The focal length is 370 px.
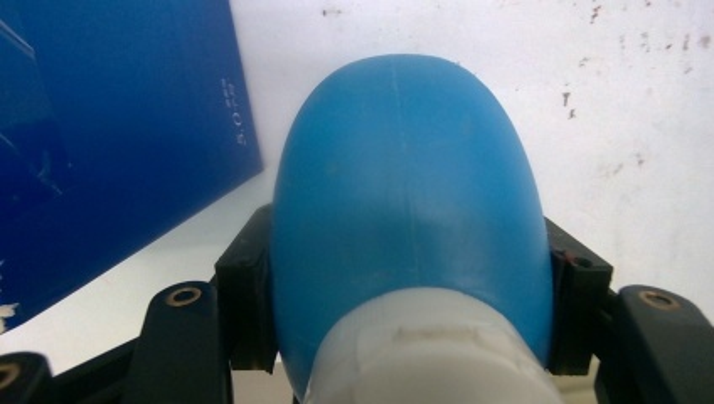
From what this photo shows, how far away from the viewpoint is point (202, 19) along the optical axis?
158mm

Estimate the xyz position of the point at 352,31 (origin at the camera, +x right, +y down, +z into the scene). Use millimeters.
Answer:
(-1, -95, 202)

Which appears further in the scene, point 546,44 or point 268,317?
point 546,44

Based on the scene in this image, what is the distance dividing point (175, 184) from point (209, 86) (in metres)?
0.057

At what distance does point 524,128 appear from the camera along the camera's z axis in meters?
0.217

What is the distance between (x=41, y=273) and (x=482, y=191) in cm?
8.9

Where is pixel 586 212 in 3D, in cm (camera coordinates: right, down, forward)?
(14.8, 0.7, 23.2)

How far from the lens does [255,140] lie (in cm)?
21.2

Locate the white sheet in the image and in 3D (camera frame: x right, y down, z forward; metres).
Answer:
[640,108], at (0.168, -0.055, 0.213)

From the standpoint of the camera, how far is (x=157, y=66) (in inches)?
4.68

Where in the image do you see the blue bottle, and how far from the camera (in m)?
(408,194), 0.071 m

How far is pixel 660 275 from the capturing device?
245 mm

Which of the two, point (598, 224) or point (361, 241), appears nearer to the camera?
point (361, 241)

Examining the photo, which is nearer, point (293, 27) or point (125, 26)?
point (125, 26)

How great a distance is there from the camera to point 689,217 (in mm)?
233

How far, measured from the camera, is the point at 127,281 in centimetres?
24.9

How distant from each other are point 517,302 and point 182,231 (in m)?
0.221

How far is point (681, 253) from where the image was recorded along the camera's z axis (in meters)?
0.240

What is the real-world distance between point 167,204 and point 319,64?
127mm
